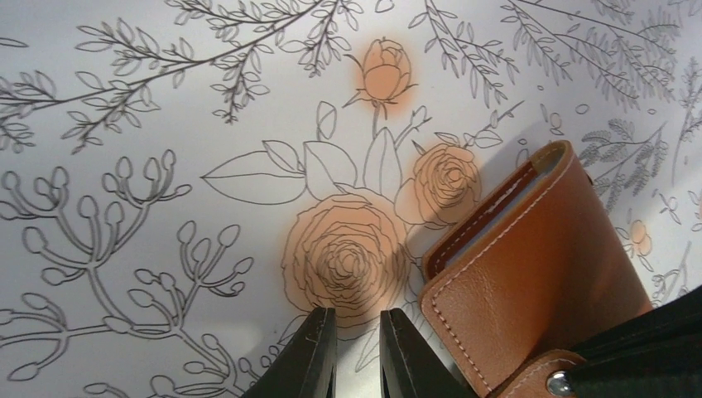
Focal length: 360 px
range to the spot at pixel (640, 15) - 16cm
camera proximity the spot at pixel (666, 101) vs the spot at pixel (50, 322) - the spot at pixel (50, 322)
the spot at pixel (502, 327) camera depth - 10cm
estimated depth of the spot at pixel (580, 19) - 14cm
depth at the spot at pixel (301, 225) - 10cm
distance from the spot at pixel (666, 101) to the spot at pixel (301, 225) - 18cm
